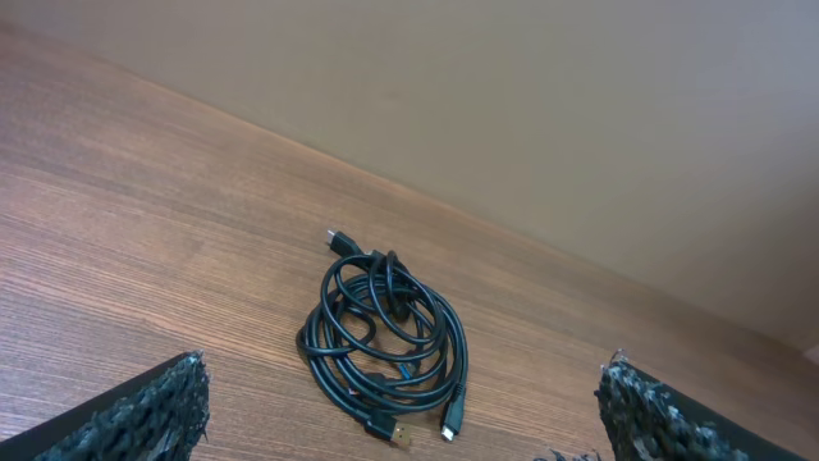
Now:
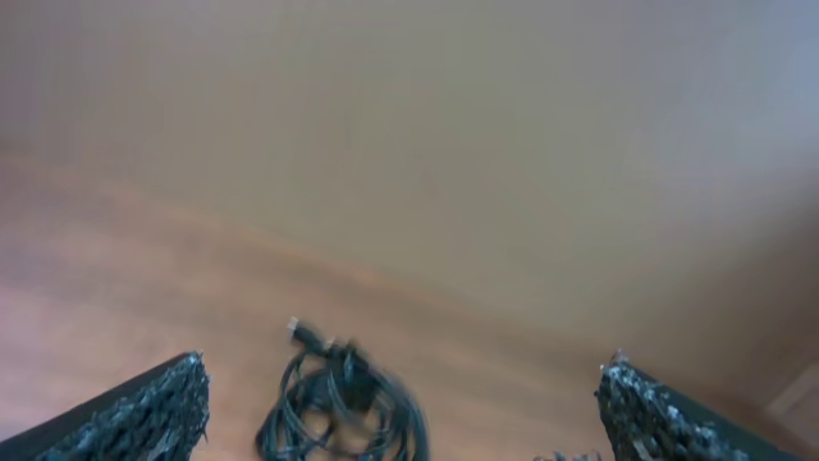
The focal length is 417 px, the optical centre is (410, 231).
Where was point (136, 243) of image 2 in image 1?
[172, 144]
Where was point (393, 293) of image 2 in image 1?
[430, 212]
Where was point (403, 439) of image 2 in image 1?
[442, 351]
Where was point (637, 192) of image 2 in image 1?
[705, 116]
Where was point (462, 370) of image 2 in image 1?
[499, 291]
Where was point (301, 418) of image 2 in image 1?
[341, 322]
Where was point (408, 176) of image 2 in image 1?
[453, 86]
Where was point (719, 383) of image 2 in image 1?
[758, 325]
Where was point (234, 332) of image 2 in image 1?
[273, 236]
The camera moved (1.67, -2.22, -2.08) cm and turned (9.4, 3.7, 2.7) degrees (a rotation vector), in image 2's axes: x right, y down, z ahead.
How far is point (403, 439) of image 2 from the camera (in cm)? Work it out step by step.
Same point in image 1: (442, 351)
Lens distortion: small
With the camera's turn undone = (442, 351) rotated by (-9.4, -3.7, -2.7) degrees = (424, 428)
Shift in x = 424 - 403 = 21 px
Pixels from centre = 424 - 410 = 14 px
Depth = (focal length · move right - pixels from centre · move ahead) / shift = (417 · 1.67 - 14 · (-2.08)) / 21 = (696.39 - (-29.12)) / 21 = 725.51 / 21 = 34.5 cm
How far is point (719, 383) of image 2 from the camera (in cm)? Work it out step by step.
Same point in image 1: (758, 325)
Lens distortion: small
With the camera's turn undone = (758, 325) rotated by (-9.4, -3.7, -2.7) degrees = (735, 377)
Shift in x = 735 - 719 = 16 px
Pixels from centre = 735 - 410 = 325 px
Depth = (focal length · move right - pixels from centre · move ahead) / shift = (417 · 1.67 - 325 · (-2.08)) / 16 = (696.39 - (-676)) / 16 = 1372.39 / 16 = 85.8 cm
